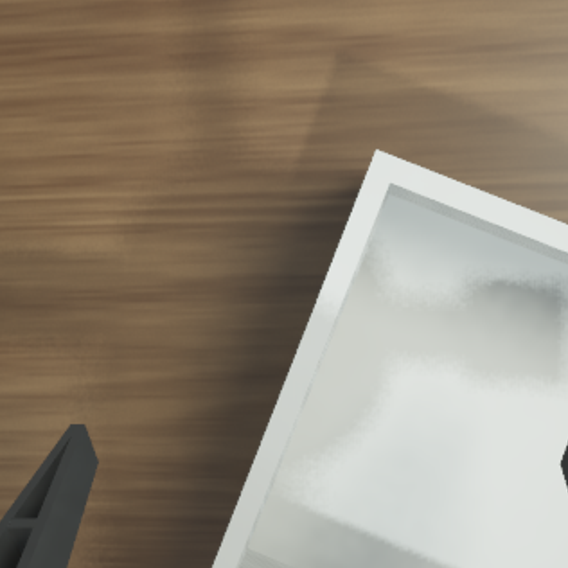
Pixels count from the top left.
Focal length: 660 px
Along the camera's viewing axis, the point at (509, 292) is 17.9 cm out.
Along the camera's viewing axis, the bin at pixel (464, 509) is 18.6 cm out.
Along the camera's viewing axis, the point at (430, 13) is 17.9 cm out.
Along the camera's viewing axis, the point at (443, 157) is 18.2 cm out.
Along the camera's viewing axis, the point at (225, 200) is 19.2 cm out.
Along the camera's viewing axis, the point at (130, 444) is 20.4 cm out.
